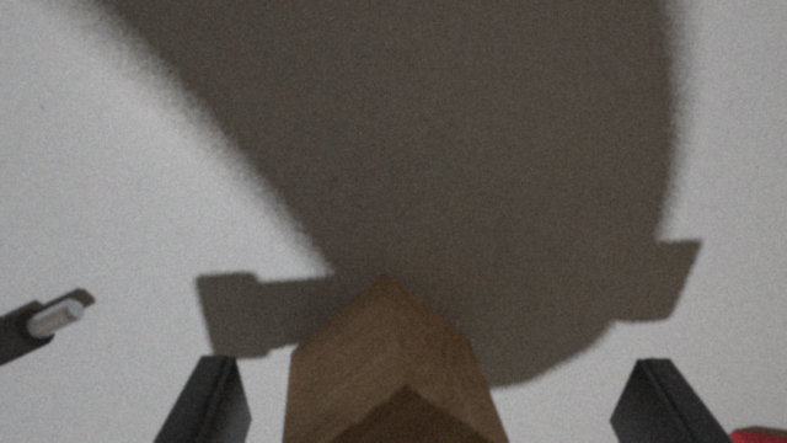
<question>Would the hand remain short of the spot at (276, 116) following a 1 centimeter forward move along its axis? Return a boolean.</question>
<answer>True</answer>
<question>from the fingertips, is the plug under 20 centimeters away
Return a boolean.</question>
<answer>True</answer>
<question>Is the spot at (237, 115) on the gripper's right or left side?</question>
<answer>left</answer>
